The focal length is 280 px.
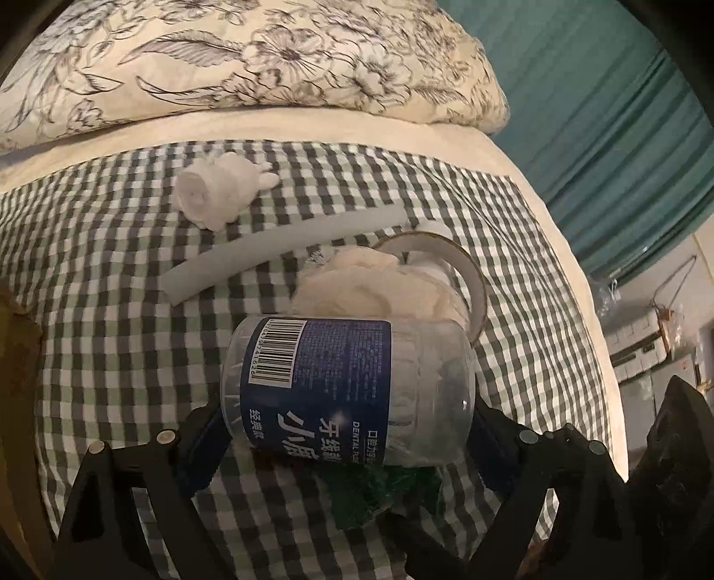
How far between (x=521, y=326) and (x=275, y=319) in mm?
219

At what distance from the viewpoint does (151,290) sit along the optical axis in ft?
0.452

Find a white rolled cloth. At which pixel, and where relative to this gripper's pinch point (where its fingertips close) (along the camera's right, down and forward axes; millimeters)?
(219, 196), offset (-80, -104, 21)

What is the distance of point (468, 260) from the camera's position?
14.6cm

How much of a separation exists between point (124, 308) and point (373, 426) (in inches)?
6.08

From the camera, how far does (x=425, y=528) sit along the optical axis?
123 millimetres

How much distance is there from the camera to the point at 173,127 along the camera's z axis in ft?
0.658

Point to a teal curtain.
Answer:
(625, 103)

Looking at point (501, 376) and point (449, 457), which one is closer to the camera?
point (449, 457)

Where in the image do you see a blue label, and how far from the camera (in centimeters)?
[338, 383], 8.4 centimeters

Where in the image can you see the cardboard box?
[17,357]

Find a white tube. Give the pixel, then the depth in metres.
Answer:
[285,246], 0.179 metres

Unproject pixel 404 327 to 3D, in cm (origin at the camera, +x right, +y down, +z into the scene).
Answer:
(2.1, 0.8, 9.8)

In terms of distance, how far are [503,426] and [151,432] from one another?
16.1 centimetres

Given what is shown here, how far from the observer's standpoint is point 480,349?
0.646 ft

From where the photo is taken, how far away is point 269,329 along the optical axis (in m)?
0.100

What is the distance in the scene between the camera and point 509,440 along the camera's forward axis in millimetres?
68

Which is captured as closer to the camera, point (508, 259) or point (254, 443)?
point (254, 443)

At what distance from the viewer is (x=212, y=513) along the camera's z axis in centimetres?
9.8

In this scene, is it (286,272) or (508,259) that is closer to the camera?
(286,272)

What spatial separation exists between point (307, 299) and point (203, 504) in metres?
0.121

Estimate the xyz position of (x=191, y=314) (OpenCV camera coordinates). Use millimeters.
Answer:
(-90, 5, 142)
